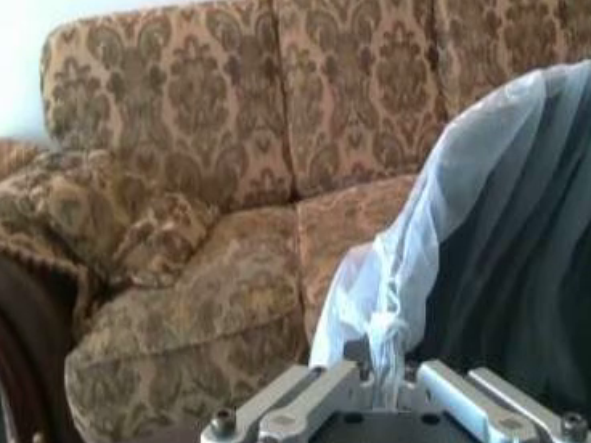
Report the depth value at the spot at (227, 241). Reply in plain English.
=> From the lens, the spot at (227, 241) is about 1.48 m away.
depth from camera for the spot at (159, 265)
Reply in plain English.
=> From the look of it, the spot at (159, 265) is 1.33 m from the camera.
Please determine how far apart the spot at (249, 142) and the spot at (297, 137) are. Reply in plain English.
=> In the real scene, the spot at (249, 142) and the spot at (297, 137) are separated by 0.16 m, point to point.
